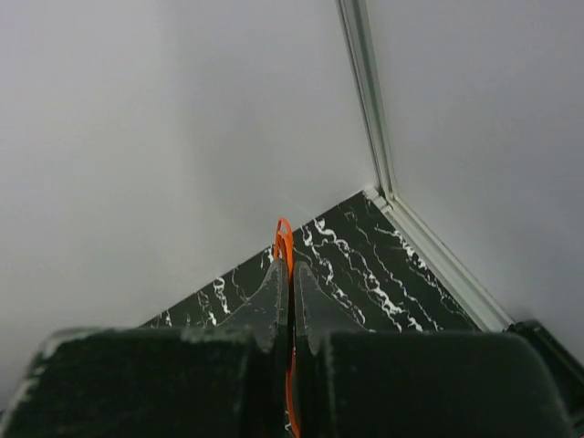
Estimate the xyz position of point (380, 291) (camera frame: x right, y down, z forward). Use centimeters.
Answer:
(15.5, 12.6, 65.5)

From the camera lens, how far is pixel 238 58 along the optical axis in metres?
0.474

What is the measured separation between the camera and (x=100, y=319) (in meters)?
0.722

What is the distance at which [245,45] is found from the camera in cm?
46.6

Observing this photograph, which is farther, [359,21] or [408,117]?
[408,117]

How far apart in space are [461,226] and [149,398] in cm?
62.5

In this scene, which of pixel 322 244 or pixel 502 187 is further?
pixel 322 244

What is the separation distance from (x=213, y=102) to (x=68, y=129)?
0.185 meters

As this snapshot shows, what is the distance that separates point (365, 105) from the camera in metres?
0.595

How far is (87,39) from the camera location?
389 mm

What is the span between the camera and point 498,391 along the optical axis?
3.0 centimetres

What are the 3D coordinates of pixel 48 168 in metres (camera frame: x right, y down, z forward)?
(-0.326, -0.072, 0.466)

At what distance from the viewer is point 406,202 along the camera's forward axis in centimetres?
77.3

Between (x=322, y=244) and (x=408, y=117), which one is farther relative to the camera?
(x=322, y=244)

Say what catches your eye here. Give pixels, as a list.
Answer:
- thin orange-red cable (285, 240)

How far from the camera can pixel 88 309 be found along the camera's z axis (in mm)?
688

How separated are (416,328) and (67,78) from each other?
2.005ft

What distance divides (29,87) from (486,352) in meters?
0.509
